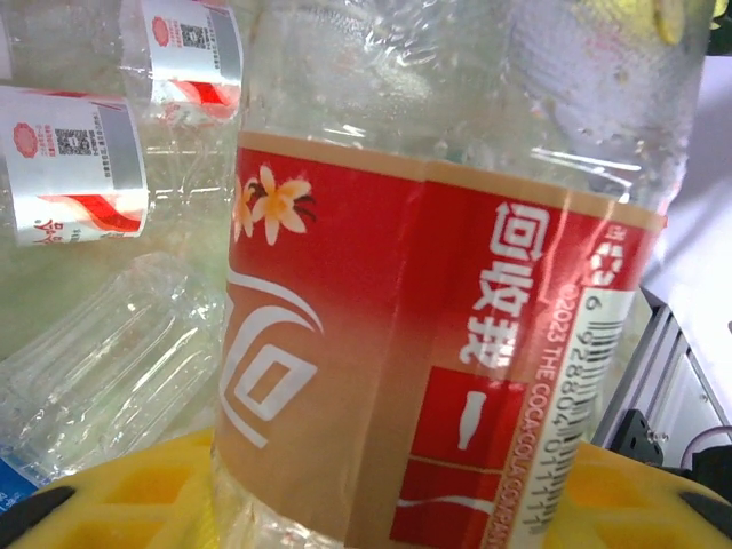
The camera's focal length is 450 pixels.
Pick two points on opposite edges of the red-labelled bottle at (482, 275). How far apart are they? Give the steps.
True span ~ 5.4 cm
Edge pixels: (229, 254), (635, 288)
Span in the image = sqrt((635 - 229)**2 + (288 - 254)**2) = 407 px
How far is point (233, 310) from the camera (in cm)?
6.3
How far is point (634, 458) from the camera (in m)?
0.473
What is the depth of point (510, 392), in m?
0.052
